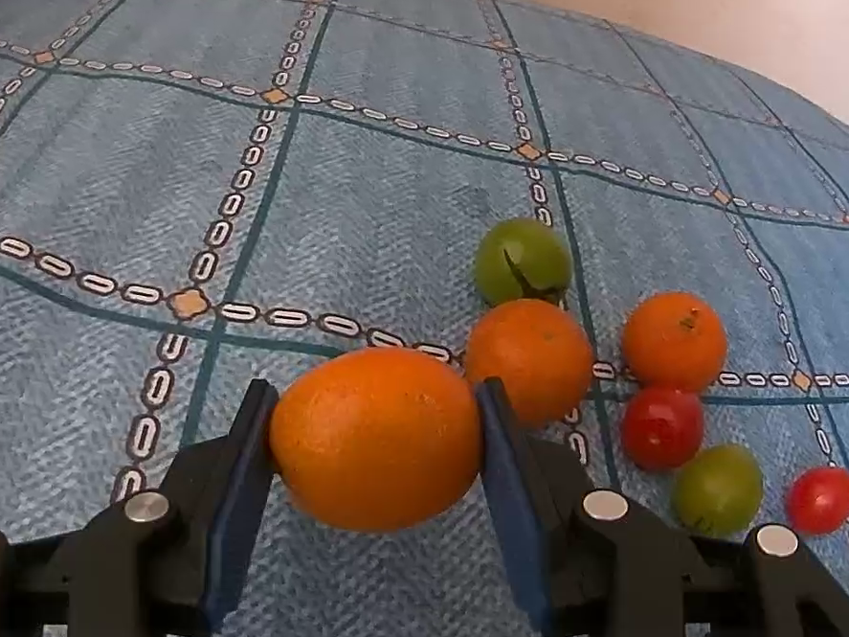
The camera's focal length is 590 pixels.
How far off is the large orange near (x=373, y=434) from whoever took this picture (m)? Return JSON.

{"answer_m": 0.098}

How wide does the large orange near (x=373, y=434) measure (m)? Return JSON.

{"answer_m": 0.038}

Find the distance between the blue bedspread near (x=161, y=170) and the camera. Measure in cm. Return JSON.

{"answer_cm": 21.7}

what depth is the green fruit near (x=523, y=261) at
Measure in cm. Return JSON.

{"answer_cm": 19.1}

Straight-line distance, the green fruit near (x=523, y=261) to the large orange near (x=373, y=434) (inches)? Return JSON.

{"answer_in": 4.3}

